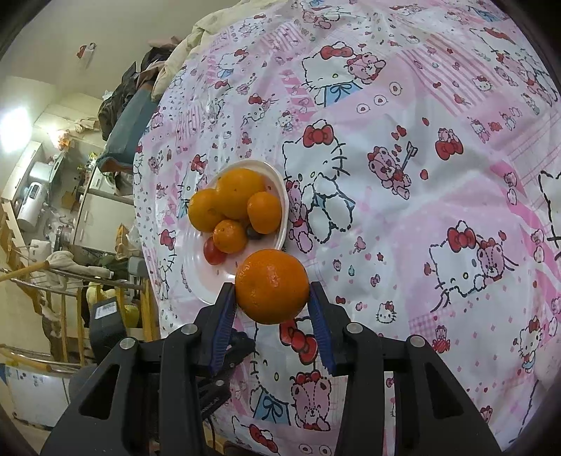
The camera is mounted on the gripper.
Would a 0.8 in slot accommodate the orange widthwise? No.
